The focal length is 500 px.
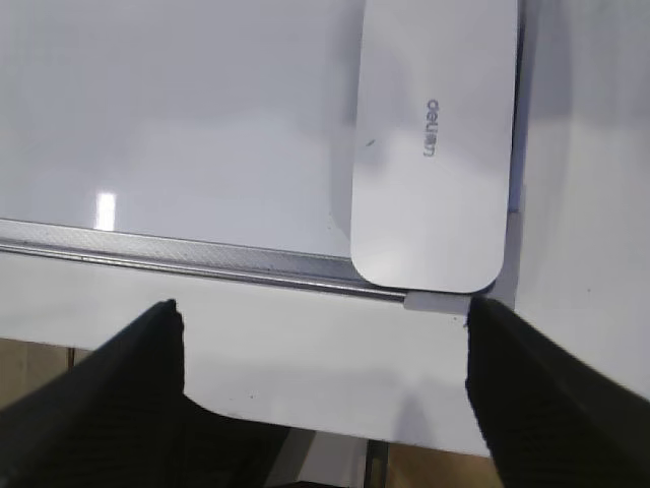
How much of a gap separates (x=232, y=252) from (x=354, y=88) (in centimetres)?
10.1

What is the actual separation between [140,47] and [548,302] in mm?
235

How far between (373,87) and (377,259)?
0.074m

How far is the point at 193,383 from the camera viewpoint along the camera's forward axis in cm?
26.2

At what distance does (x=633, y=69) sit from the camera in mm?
218

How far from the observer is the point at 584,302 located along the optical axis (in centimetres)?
22.6

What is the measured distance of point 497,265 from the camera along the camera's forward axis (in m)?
0.200

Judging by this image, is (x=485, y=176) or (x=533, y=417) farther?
(x=485, y=176)

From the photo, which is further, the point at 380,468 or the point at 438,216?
the point at 380,468

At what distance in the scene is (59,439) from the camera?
0.069 metres

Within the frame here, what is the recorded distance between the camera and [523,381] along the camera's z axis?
89 mm

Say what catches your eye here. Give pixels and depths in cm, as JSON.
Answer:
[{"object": "eraser", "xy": [432, 142], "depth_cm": 20.8}]

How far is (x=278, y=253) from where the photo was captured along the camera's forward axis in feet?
0.812

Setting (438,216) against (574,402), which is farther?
(438,216)

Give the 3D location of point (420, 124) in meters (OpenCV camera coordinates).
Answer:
(0.039, -0.042, 0.209)

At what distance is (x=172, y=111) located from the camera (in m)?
0.255

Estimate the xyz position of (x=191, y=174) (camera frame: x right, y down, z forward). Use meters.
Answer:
(-0.069, -0.026, 0.255)

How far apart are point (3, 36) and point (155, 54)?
0.288 feet
